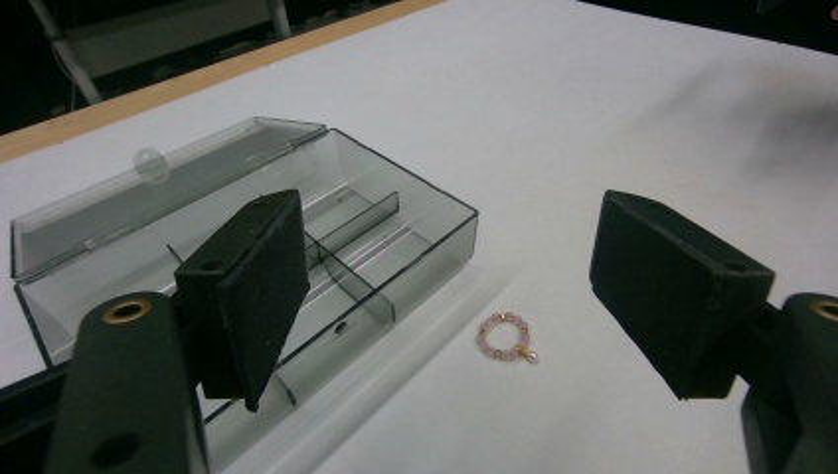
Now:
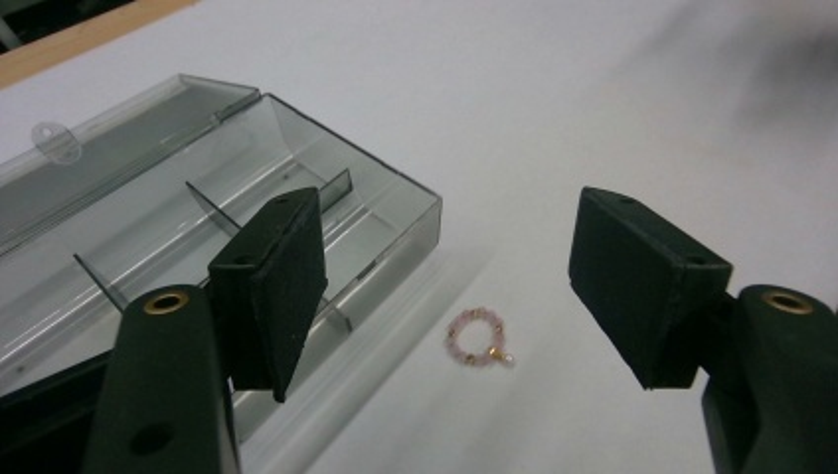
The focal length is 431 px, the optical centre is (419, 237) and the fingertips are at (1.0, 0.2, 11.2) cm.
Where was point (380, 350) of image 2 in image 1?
[417, 343]
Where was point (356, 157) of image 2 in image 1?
[406, 179]
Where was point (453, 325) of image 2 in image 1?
[484, 325]
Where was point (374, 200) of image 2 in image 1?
[417, 220]
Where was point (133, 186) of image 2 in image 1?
[219, 194]
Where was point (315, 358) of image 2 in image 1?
[358, 347]
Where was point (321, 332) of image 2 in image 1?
[362, 325]
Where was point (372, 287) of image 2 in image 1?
[409, 290]
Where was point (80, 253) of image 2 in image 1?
[172, 245]
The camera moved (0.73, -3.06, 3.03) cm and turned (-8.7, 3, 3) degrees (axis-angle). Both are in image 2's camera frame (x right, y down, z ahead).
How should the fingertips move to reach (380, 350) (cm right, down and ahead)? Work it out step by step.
Same point in image 1: (417, 343)
Lens distortion: small
Corrected for the turn = (417, 343) rotated by (8.7, -3, -3) degrees = (398, 276)
Disparity in y = 276 - 350 = -74 px
Pixels from centre = 276 - 237 = 39 px
Depth = (focal length × move down - pixels from centre × move ahead) / disparity = (431 × (-3.06) - 39 × 3.03) / (-74) = (-1318.86 - 118.17) / (-74) = -1437.03 / (-74) = 19.4 cm
Right of the camera = (x - centre x) × depth / focal length = (380 - 419) × 19.4 / 431 = -1.8 cm
Down from the camera = (y - centre y) × depth / focal length = (350 - 237) × 19.4 / 431 = 5.1 cm
From the fingertips = (right, down, depth) - fingertips = (-1.8, 5.1, 19.4) - (1.0, 0.2, 11.2) = (-2.8, 4.9, 8.2) cm
Between the fingers? no
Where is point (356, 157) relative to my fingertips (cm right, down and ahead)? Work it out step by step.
Same point in image 1: (406, 179)
Lens distortion: small
Corrected for the turn = (406, 179) rotated by (8.7, -3, -3) degrees = (378, 112)
Disparity in y = 112 - 157 = -45 px
Pixels from centre = 112 - 237 = -125 px
Depth = (focal length × move down - pixels from centre × move ahead) / disparity = (431 × (-3.06) - (-125) × 3.03) / (-45) = (-1318.86 - (-378.75)) / (-45) = -940.11 / (-45) = 20.9 cm
Right of the camera = (x - centre x) × depth / focal length = (356 - 419) × 20.9 / 431 = -3.1 cm
Down from the camera = (y - centre y) × depth / focal length = (157 - 237) × 20.9 / 431 = -3.9 cm
From the fingertips = (right, down, depth) - fingertips = (-3.1, -3.9, 20.9) - (1.0, 0.2, 11.2) = (-4.1, -4.1, 9.7) cm
Between the fingers? no
